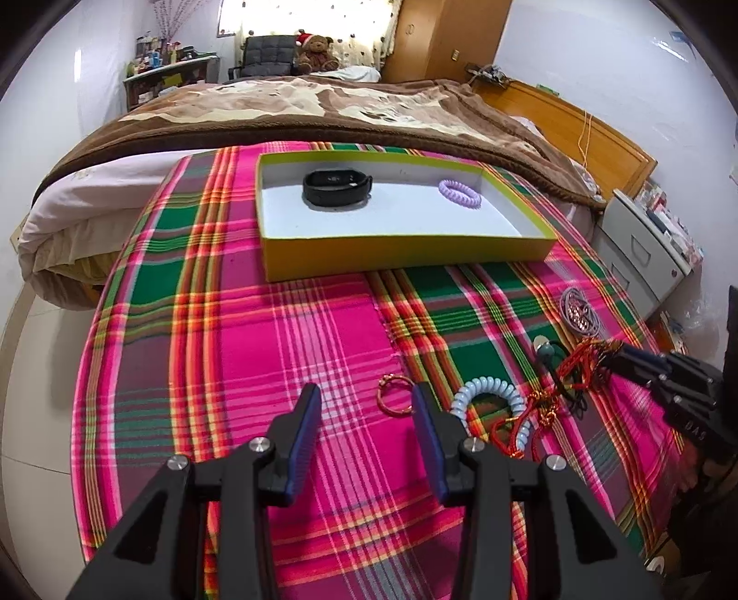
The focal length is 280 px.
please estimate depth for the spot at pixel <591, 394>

16.6cm.

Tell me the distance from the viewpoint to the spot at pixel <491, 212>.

30.2cm.

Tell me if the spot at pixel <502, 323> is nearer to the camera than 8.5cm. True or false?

False.

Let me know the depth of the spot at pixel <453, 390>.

15.1cm.

